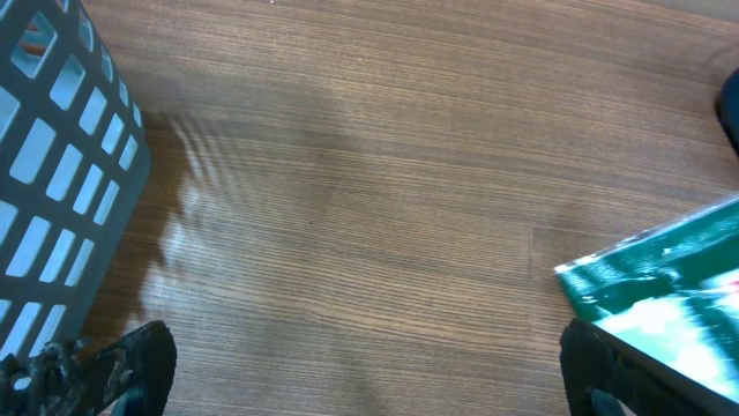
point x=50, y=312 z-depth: 7.5 in
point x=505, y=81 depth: 13.6 in
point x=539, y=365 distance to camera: 10.5 in
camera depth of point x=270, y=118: 12.1 in
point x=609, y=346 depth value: 2.9 in
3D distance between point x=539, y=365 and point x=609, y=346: 8.7 in
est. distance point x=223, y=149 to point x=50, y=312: 6.0 in
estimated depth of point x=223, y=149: 11.5 in
